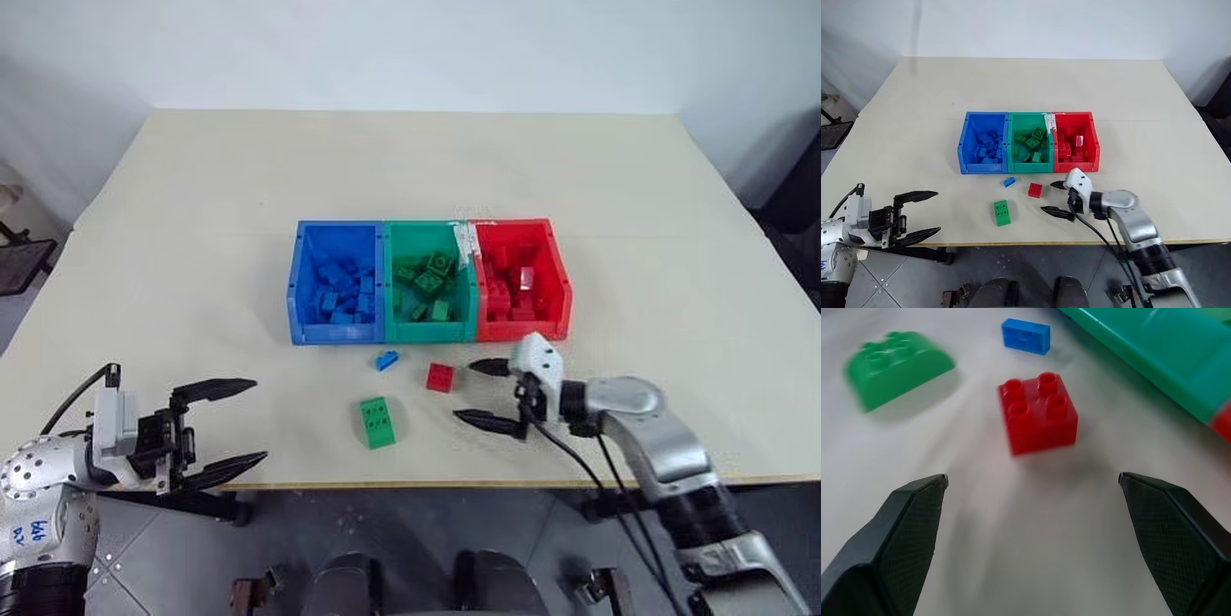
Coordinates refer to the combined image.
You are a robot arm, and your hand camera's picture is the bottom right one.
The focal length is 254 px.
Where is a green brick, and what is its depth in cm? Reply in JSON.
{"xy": [897, 367], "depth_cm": 14.7}
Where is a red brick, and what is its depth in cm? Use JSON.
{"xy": [1038, 413], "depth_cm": 11.1}
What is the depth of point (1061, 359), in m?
0.161
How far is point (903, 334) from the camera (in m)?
0.157
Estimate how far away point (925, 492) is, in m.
0.080
